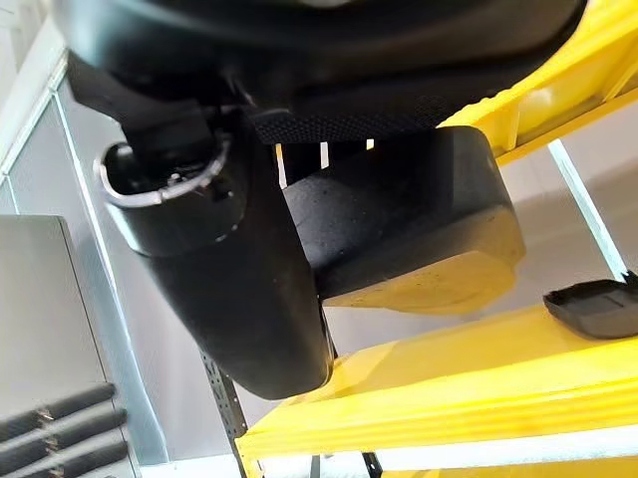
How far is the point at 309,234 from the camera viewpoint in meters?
0.097

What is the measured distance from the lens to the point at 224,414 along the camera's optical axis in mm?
666

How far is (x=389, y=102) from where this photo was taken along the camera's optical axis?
5.2 cm

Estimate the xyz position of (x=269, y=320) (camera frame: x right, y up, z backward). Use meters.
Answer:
(-0.012, -0.017, -0.071)

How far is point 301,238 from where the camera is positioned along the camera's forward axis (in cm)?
9.8

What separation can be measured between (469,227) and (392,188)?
2.4cm

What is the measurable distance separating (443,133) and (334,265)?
0.050 metres

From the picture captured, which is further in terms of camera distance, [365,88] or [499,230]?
[499,230]

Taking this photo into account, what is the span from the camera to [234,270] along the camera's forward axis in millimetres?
61

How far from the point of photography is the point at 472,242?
0.081 meters

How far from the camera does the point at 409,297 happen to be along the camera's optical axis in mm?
98

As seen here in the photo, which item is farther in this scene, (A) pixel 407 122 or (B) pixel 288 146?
(B) pixel 288 146

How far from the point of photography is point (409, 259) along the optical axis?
8.3cm

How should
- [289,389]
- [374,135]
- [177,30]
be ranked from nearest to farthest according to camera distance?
1. [177,30]
2. [374,135]
3. [289,389]

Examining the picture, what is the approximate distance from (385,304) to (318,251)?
0.030m

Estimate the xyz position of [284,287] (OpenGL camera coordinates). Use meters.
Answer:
(-0.008, -0.009, -0.069)

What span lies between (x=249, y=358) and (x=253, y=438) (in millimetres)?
521

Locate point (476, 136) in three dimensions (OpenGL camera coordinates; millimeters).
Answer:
(47, 33, -89)

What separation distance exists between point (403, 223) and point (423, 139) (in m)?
0.027

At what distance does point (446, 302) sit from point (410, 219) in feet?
0.139

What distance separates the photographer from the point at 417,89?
50 mm

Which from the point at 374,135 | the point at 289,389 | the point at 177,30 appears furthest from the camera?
the point at 289,389
